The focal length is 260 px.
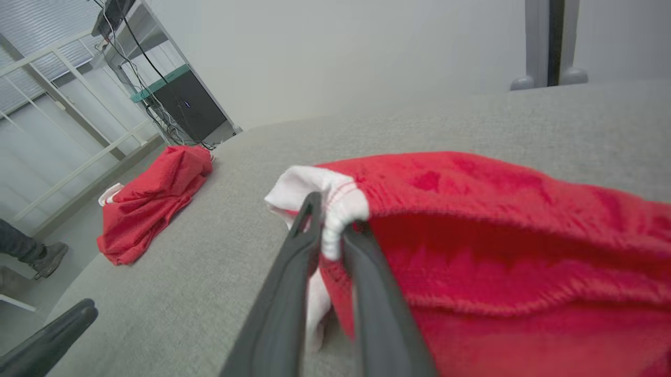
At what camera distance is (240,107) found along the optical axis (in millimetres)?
950

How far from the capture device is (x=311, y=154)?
31.2cm

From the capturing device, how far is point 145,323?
206 millimetres

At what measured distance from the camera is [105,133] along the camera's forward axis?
6.771ft

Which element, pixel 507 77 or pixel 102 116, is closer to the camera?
pixel 507 77

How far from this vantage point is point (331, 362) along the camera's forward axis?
0.129 meters

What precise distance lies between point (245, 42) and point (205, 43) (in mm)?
172

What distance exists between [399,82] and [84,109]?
8.279ft

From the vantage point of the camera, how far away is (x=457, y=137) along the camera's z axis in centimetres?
22.4

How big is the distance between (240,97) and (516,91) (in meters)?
0.860

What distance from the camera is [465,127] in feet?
0.765

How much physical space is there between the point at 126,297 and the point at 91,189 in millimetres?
2507

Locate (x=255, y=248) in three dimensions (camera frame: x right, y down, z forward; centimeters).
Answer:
(-6.7, 5.3, 21.9)

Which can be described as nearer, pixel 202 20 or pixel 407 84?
pixel 407 84

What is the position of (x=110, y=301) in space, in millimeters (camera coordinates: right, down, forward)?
(-228, 118, 253)

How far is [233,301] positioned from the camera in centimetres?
18.5

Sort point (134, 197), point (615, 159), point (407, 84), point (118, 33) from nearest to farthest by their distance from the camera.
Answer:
point (615, 159) < point (134, 197) < point (407, 84) < point (118, 33)

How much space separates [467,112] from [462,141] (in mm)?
58

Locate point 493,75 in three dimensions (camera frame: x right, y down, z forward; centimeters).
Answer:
(31.0, -21.7, 49.6)

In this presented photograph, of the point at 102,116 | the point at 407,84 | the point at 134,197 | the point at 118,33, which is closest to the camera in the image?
the point at 134,197

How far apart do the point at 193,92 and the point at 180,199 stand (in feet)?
5.579

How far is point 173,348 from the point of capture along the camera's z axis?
0.177m

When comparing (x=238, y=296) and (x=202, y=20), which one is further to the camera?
(x=202, y=20)
